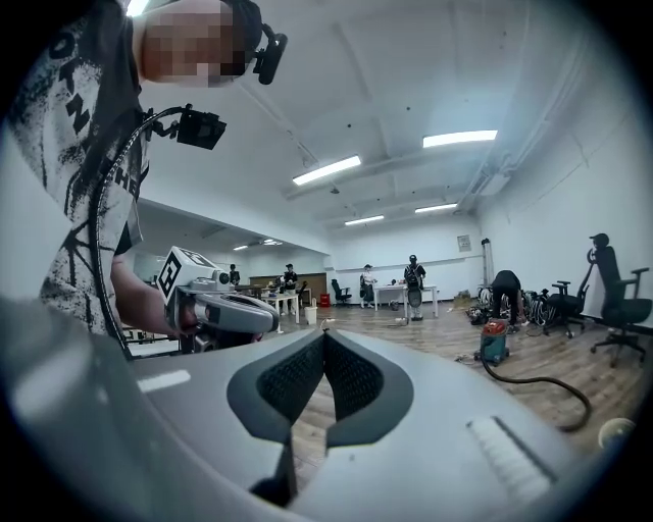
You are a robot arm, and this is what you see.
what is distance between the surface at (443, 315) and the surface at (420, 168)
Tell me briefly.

Just about 3.46 metres.

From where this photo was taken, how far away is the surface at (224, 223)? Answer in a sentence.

The surface at (224, 223) sits about 2.57 metres away.

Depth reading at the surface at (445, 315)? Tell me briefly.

Roughly 3.02 metres from the viewpoint.

